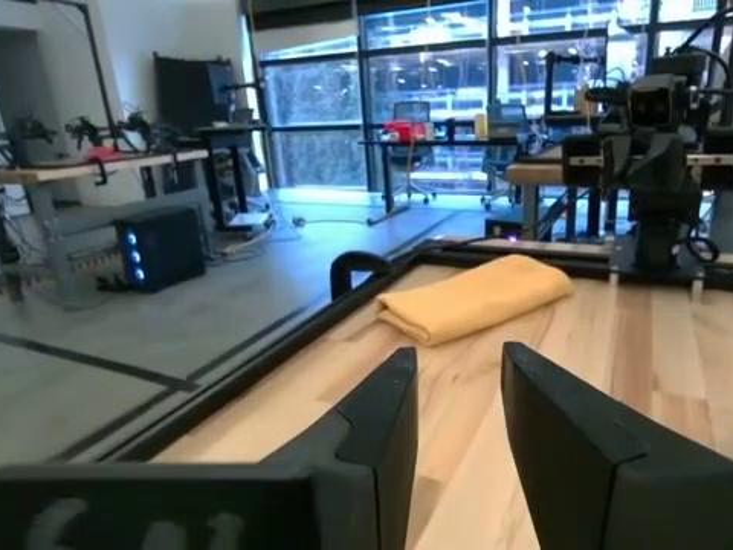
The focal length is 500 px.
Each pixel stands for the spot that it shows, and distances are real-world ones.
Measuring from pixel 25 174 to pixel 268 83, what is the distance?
324.9 cm

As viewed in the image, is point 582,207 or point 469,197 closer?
point 582,207

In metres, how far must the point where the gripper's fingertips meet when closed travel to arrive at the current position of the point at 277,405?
0.380

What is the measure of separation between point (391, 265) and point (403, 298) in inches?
6.59

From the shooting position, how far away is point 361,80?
503.9 cm

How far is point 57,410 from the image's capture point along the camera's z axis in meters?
2.014

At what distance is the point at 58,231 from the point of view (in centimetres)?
296.0

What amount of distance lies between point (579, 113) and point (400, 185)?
7.044 feet

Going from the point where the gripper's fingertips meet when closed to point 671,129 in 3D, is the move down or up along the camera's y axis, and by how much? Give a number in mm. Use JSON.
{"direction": "up", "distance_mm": 180}

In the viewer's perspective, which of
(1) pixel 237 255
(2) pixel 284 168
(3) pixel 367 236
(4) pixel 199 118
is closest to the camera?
(1) pixel 237 255

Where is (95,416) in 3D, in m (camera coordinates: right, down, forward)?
(-1.016, 0.533, 1.941)

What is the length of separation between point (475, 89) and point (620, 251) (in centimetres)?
419.2

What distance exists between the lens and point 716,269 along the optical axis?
2.111 ft

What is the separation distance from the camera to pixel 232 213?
469.4cm

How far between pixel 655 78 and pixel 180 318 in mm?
2698

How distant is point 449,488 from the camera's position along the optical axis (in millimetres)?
339

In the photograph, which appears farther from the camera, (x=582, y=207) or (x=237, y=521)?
(x=582, y=207)

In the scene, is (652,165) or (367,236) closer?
(652,165)

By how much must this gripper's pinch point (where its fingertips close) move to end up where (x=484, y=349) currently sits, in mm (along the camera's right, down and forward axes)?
(109, 60, 422)

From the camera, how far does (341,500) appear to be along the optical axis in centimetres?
4.1

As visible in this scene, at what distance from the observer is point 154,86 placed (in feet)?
15.309

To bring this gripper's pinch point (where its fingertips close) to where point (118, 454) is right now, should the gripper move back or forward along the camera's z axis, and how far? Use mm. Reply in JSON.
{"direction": "forward", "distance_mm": 280}

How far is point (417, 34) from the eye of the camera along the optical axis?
15.277 feet

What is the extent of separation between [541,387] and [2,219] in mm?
3746

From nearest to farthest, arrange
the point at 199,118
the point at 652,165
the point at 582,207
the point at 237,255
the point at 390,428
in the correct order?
1. the point at 390,428
2. the point at 652,165
3. the point at 582,207
4. the point at 237,255
5. the point at 199,118

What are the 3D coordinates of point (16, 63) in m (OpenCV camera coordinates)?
(-2.982, -1.807, 4.494)

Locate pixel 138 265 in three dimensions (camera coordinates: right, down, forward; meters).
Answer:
(-1.399, -0.060, 3.174)
